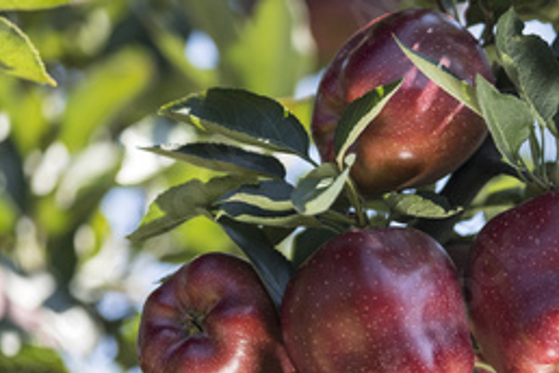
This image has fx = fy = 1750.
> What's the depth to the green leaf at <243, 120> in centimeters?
69.7
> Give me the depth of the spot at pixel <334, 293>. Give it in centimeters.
66.9
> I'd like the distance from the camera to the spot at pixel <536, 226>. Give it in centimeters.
68.2
